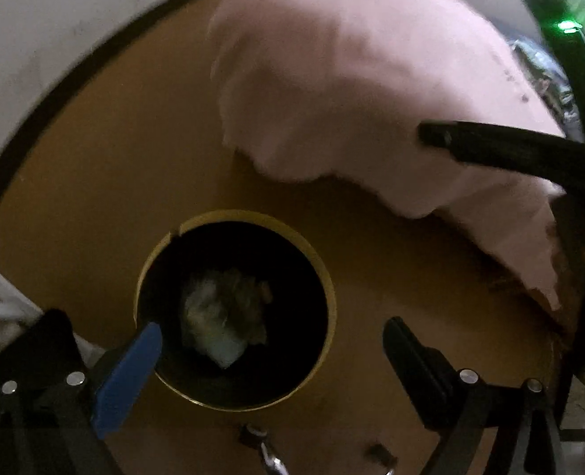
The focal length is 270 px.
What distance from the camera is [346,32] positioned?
0.262 metres

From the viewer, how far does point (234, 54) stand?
29.9 cm

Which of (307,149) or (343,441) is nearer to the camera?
(307,149)

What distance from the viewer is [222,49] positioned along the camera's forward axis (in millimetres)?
299

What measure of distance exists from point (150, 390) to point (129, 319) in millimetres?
151

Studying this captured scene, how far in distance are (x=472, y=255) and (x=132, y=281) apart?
1.006m

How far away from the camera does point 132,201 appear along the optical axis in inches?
20.32

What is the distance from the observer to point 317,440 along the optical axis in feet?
1.625

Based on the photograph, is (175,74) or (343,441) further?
(175,74)

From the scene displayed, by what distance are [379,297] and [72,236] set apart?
2.391 feet

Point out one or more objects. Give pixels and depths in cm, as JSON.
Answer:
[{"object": "round bin", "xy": [324, 276], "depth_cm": 36.7}]

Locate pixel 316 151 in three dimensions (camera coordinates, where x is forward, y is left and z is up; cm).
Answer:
(39.5, -3.7, 12.9)

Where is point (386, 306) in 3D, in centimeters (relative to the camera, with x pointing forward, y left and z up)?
(63.5, -23.7, -16.9)

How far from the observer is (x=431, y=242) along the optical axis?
74.3 cm

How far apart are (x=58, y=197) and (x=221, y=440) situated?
65.5 cm

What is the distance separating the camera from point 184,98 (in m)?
0.625

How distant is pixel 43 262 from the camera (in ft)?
1.347

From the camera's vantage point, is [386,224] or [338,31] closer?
[338,31]
